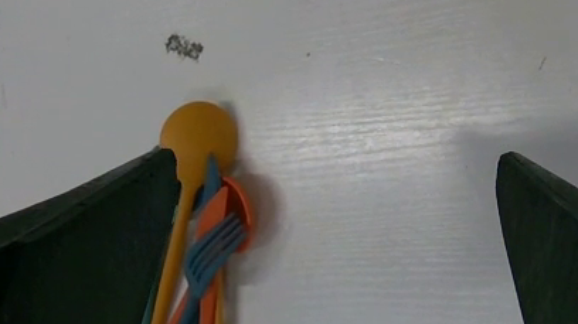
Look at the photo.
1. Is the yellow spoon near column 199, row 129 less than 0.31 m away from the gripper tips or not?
yes
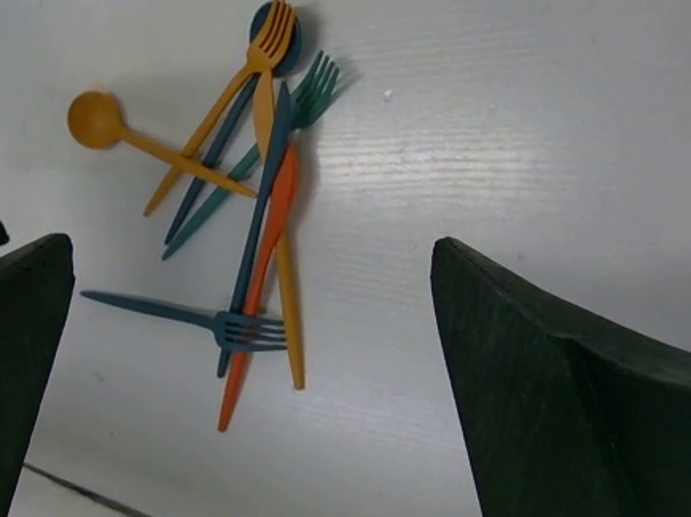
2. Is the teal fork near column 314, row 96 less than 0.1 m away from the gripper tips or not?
no
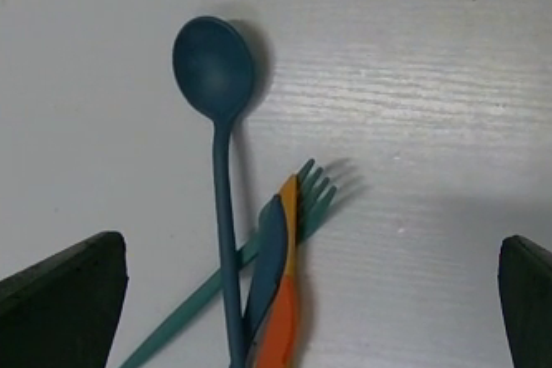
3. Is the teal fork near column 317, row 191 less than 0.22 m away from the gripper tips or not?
yes
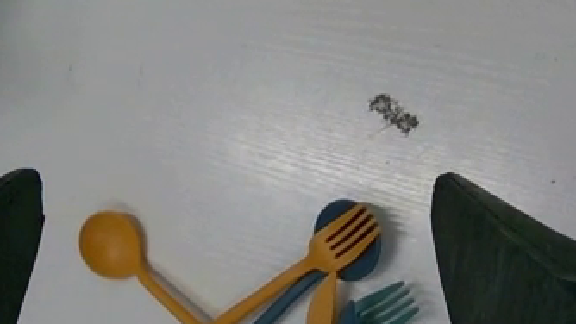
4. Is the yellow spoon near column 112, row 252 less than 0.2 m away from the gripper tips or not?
no
